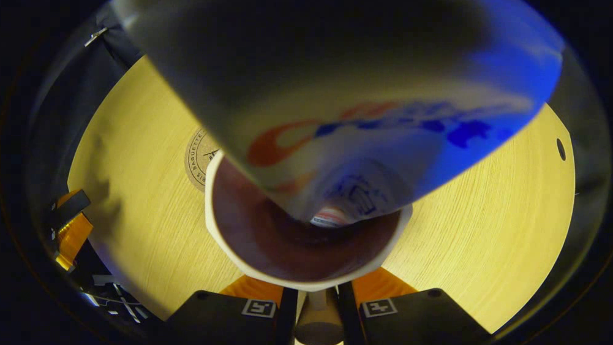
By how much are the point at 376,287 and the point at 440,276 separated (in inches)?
4.52

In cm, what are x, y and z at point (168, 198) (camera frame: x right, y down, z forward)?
(-15.3, 3.4, 17.6)

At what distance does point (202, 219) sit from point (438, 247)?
22.4 cm

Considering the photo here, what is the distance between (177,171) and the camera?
0.183 meters

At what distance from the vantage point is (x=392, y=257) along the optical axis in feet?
0.468

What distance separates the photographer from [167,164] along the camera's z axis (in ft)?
0.613

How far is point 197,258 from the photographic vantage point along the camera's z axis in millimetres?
158

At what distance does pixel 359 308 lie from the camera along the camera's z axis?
6.2 centimetres

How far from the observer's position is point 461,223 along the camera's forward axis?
14.0cm

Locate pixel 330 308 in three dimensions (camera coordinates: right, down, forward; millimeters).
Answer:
(10, 74, 72)

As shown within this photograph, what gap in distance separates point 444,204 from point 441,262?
0.211 feet

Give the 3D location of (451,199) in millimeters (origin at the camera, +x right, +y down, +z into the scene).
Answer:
(135, 31, 148)

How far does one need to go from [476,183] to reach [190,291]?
1.087 feet

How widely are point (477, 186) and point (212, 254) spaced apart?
0.274 m

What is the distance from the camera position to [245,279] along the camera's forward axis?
91mm

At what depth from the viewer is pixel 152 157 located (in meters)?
0.192

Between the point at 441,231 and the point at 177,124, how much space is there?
0.317m

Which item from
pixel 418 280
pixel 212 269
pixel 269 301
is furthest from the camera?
pixel 212 269

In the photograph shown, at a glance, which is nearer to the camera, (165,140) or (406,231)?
(406,231)

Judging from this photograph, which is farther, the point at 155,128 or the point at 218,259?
the point at 155,128

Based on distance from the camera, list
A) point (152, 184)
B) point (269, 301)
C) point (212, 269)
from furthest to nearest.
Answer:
point (152, 184) → point (212, 269) → point (269, 301)

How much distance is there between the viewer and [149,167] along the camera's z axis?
18.9cm
